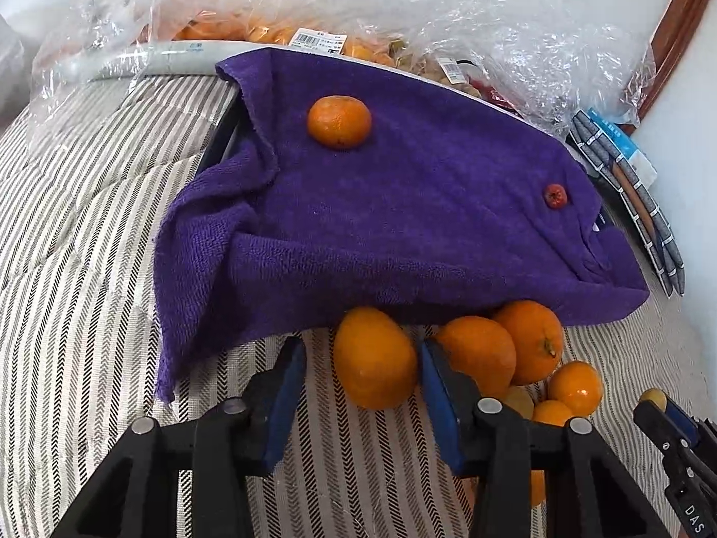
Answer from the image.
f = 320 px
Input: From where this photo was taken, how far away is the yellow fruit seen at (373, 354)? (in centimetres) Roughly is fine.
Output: 11 centimetres.
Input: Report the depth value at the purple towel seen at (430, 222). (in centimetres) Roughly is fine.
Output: 19 centimetres.
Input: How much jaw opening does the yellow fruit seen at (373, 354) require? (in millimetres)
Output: 30 millimetres.
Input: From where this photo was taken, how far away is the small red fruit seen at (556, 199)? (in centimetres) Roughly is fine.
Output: 24 centimetres.
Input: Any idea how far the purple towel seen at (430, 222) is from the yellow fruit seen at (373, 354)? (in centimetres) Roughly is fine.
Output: 11 centimetres.
